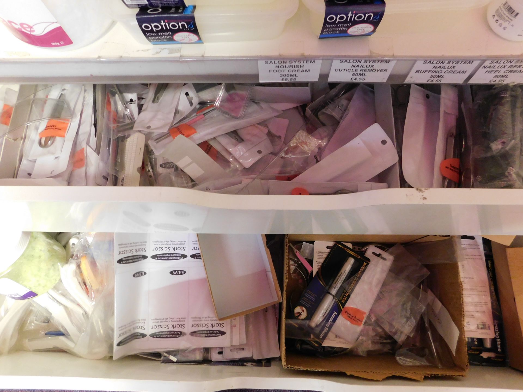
longest side of the price label card located at (441, 71) (millimeters): 77
Euclidean the clear plastic bag located at (398, 281)–the manicure correction pen packaging located at (324, 289) (millimeters): 136
the manicure correction pen packaging located at (324, 289) z-depth (millimeters): 632
farther from lens, the clear plastic bag located at (398, 281) or the nail file in packaging located at (355, 159): clear plastic bag
